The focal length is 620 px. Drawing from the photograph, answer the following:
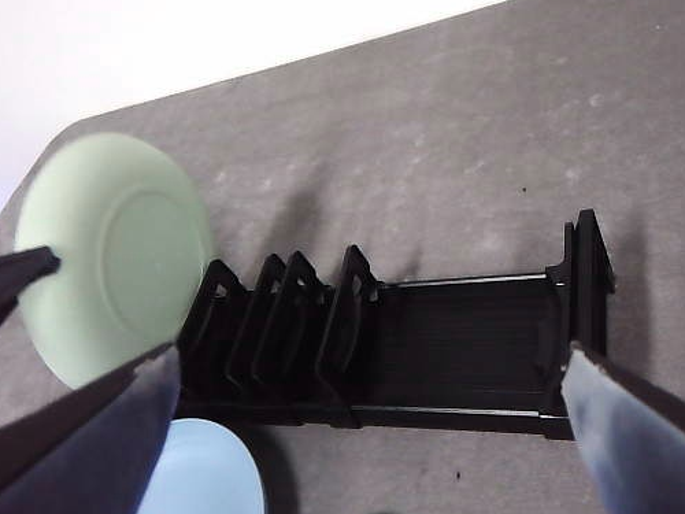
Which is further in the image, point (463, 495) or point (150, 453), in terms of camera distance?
point (463, 495)

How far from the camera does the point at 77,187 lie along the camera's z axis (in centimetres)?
41.9

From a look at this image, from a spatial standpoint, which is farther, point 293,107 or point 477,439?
point 293,107

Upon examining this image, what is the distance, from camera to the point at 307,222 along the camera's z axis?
24.50 inches

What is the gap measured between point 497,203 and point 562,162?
6.4 centimetres

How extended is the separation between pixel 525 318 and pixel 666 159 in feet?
0.560

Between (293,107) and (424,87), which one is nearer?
(424,87)

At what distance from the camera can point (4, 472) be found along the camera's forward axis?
8.1 cm

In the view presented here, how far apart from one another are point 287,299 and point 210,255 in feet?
0.311

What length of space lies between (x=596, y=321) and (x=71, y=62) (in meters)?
0.872

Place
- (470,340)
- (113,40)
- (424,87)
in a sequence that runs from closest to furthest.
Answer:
(470,340)
(424,87)
(113,40)

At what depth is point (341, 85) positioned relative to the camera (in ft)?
2.441

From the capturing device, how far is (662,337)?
0.390 m

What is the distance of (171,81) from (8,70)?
0.273 m

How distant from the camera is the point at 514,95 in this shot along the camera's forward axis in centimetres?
59.1

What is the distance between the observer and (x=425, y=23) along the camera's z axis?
2.431 ft

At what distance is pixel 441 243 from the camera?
52.4cm

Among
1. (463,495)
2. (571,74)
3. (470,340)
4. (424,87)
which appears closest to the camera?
(463,495)

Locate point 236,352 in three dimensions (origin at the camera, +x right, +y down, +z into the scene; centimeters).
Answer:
(-7.5, 6.8, 44.7)

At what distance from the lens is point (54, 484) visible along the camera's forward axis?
8.9 cm

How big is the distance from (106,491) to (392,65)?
678 millimetres

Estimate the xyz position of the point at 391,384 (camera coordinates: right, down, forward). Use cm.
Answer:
(3.6, 9.5, 46.0)

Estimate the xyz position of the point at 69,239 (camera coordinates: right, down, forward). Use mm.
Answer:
(-176, -12, 411)
